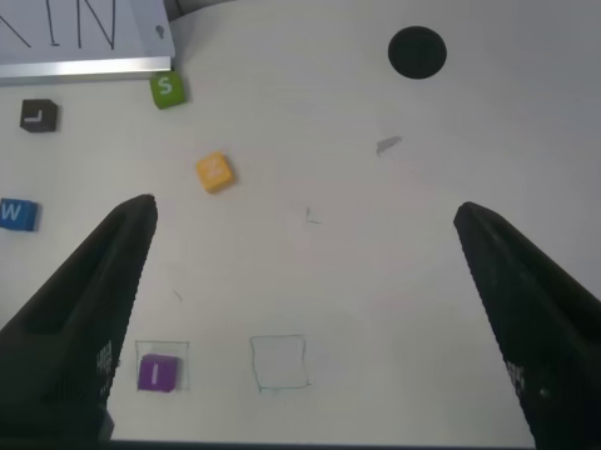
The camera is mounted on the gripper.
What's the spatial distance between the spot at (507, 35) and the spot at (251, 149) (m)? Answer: ~0.286 metres
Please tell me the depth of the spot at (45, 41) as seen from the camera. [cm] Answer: ~38.5 centimetres
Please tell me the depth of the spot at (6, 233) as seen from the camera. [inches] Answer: ~15.3 inches
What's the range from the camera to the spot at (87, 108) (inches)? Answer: ~16.1 inches
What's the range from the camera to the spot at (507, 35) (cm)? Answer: ~42.7 centimetres
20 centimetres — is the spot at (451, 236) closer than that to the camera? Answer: No
